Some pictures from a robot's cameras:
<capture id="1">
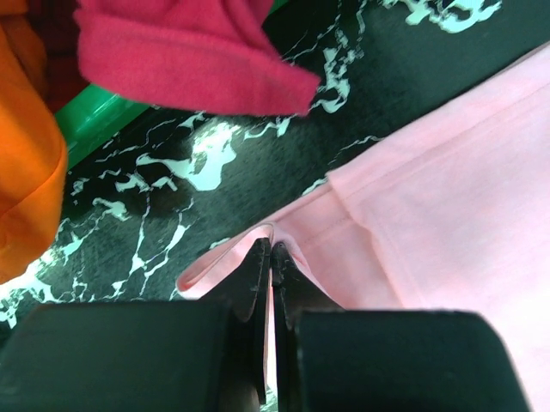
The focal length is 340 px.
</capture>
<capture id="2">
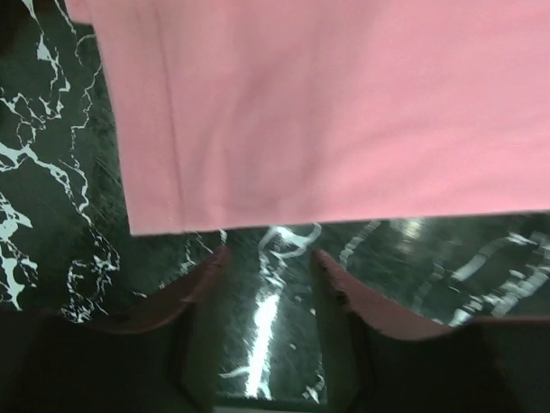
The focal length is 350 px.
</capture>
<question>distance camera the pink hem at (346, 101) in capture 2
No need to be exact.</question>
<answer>About 151 millimetres</answer>
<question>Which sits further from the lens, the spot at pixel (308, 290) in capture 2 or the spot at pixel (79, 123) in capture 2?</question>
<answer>The spot at pixel (308, 290) in capture 2</answer>
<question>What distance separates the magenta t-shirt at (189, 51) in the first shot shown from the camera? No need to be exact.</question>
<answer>About 108 millimetres</answer>
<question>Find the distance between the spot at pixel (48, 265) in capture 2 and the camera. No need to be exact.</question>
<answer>About 182 millimetres</answer>
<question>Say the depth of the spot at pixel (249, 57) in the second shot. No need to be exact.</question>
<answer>About 142 millimetres</answer>
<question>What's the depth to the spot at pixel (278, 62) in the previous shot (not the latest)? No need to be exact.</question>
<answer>About 102 millimetres</answer>
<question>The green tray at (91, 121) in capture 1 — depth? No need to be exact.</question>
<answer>About 125 millimetres</answer>
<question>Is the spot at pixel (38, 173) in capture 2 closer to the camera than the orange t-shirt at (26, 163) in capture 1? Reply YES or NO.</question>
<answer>NO</answer>
